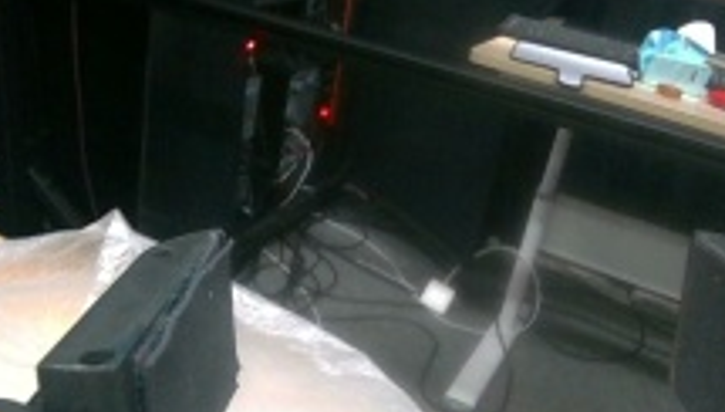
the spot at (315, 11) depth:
203.8 centimeters.
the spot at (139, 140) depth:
156.0 centimeters.
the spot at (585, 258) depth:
169.9 centimeters.
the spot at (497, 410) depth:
154.9 centimeters.
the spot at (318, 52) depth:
116.7 centimeters.
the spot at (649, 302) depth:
200.0 centimeters.
